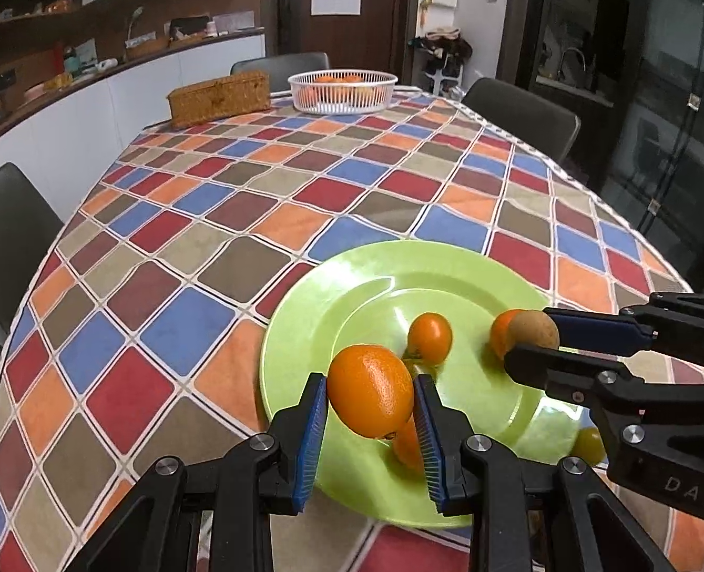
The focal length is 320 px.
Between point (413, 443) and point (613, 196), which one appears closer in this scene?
point (413, 443)

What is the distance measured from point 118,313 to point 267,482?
26.6cm

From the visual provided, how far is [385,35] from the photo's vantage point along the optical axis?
5.777 feet

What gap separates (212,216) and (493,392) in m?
0.336

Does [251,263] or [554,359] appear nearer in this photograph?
[554,359]

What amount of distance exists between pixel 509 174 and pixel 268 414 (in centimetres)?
47.6

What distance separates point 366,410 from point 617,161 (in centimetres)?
153.9

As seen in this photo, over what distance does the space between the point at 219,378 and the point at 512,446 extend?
0.194m

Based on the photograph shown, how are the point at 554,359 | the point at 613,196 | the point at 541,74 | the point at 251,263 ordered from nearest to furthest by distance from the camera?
the point at 554,359 → the point at 251,263 → the point at 613,196 → the point at 541,74

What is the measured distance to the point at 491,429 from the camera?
0.172 m

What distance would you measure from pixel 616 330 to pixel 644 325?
0.049 ft

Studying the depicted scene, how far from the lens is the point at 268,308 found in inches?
9.77

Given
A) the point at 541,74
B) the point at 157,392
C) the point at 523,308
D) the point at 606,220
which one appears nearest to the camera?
the point at 157,392

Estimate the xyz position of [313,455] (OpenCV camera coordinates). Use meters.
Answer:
(-0.012, 0.048, 0.084)

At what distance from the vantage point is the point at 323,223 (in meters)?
0.329

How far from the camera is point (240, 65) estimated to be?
89.4cm

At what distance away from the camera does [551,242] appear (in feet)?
1.050

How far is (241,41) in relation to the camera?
1259mm

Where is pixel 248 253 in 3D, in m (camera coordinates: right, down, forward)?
(-0.098, -0.031, 0.297)

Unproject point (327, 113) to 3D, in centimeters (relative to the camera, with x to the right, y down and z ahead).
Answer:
(-5.8, -38.2, 64.3)

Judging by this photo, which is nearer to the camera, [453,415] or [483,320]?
[453,415]

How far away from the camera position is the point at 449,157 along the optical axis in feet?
1.551

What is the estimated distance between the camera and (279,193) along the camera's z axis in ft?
1.239
